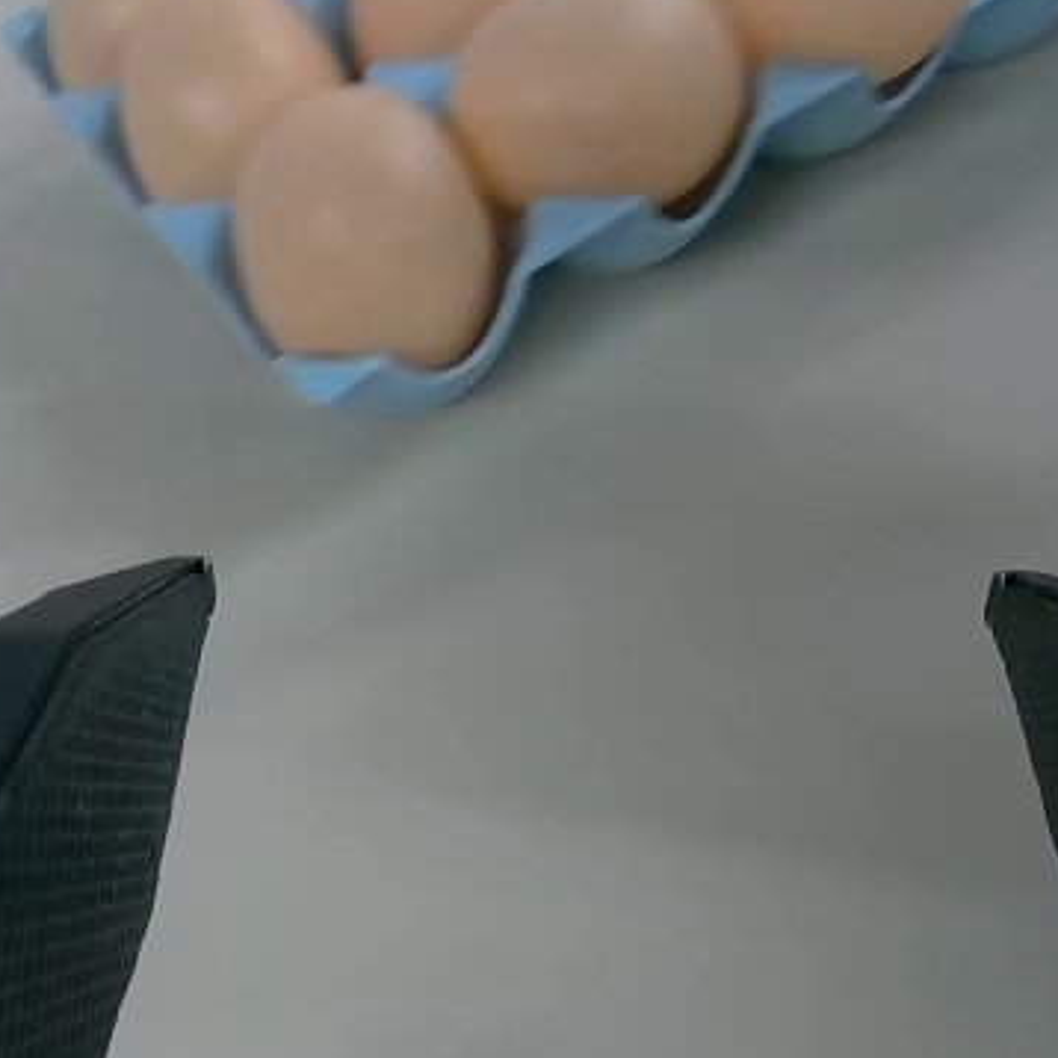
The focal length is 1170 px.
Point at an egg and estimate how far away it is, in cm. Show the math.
Position in the image: (364, 246)
Edge pixels: (234, 210), (495, 238)
Apparent size = √((495 - 234)² + (238 - 210)²) = 262 px
True size ≈ 4.4 cm
Distance = focal length · true size / apparent size = 1170 · 4.4 / 262 = 19.6 cm
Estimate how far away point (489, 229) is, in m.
0.194
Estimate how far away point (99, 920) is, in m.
0.076
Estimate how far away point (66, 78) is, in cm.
23.7
